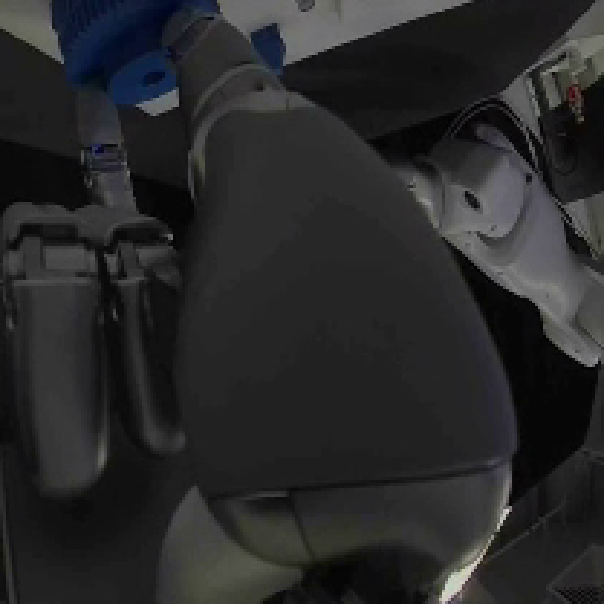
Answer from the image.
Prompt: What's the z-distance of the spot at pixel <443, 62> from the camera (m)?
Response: About 0.373 m from the camera.

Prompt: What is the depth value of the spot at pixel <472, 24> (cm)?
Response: Looks like 29.5 cm.

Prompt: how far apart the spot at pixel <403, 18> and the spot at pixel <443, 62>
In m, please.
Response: approx 0.153 m

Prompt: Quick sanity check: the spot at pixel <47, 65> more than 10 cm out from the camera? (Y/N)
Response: Y

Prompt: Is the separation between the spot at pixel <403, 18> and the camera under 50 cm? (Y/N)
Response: Y

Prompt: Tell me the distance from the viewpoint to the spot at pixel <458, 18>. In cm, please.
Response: It's about 27.7 cm away.

